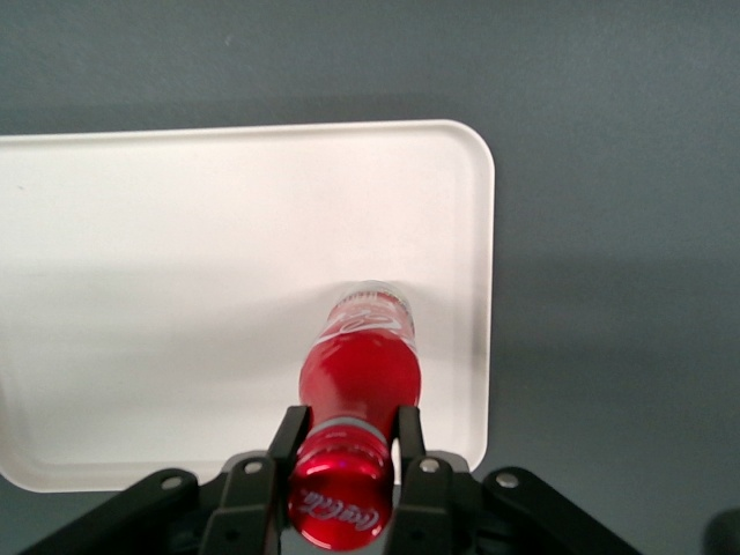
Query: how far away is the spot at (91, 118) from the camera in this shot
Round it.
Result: 27 cm
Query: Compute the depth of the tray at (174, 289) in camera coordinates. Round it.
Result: 30 cm
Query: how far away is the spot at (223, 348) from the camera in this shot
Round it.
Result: 31 cm
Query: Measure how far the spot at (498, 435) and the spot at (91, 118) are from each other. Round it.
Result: 35 cm
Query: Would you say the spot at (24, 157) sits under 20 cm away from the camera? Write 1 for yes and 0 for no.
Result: 0
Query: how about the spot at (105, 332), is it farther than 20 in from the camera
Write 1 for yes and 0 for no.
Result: 0
